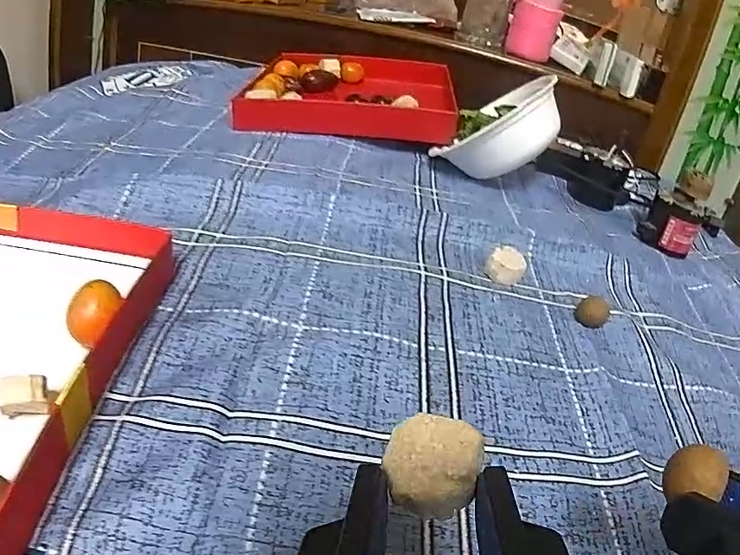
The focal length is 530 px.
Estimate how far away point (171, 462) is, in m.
0.197
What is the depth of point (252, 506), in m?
0.194
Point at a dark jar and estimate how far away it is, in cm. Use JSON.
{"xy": [674, 231], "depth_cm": 47.4}
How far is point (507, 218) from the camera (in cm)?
44.9
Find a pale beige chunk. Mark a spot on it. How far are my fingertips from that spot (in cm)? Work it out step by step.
Where the fingertips would meet: at (418, 486), depth ~ 13.1 cm
Pale beige chunk: at (432, 463), depth ~ 11.8 cm
Ahead = object depth - fingertip depth = 11.8 - 13.1 = -1.3 cm
Right of the fingertips ~ 0.3 cm
Down from the fingertips ~ -0.9 cm
Straight-line distance = sqrt(ahead**2 + right**2 + down**2) = sqrt((-1.3)**2 + 0.3**2 + (-0.9)**2) = 1.6 cm
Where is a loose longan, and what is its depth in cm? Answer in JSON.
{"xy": [590, 310], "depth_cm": 34.2}
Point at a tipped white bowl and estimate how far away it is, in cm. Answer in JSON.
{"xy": [503, 139], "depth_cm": 44.1}
